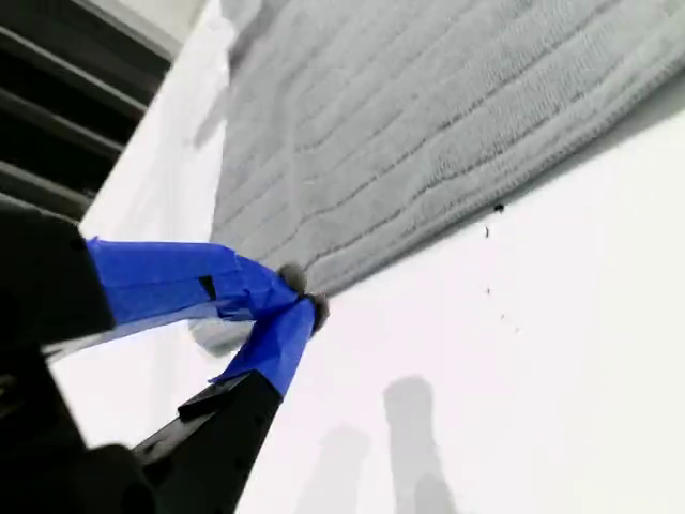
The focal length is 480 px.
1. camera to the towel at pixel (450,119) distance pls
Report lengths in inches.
7.5 inches
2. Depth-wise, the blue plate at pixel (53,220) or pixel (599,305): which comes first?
Blue plate not found
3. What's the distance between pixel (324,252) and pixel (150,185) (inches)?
12.3 inches
